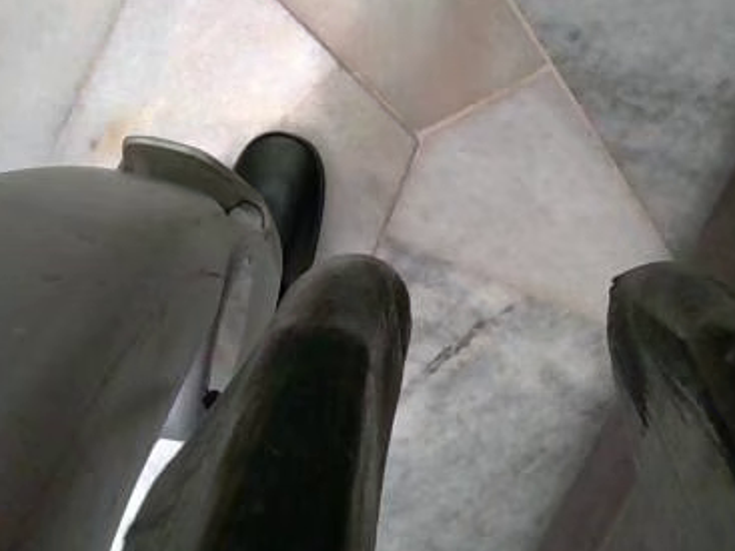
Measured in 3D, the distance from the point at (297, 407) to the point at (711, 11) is 0.610 metres.
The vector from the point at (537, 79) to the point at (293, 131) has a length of 0.186 metres.
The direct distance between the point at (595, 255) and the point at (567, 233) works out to 0.029 metres.
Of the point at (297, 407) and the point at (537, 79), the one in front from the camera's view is the point at (297, 407).
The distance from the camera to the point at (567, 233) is 0.621 metres.
